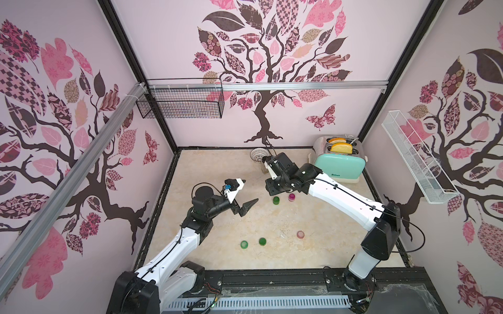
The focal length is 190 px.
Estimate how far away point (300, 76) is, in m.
0.930
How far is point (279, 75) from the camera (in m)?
0.928
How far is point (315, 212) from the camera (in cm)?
94.7
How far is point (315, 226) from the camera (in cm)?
90.4
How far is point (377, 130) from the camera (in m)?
1.091
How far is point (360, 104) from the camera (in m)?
1.056
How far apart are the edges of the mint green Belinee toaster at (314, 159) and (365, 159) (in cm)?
24.7
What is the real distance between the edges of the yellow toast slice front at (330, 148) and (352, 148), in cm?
10.8
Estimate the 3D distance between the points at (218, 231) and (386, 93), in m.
1.076
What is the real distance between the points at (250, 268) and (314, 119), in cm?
86.3
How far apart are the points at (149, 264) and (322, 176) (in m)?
0.495
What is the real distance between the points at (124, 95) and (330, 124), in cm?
106.6
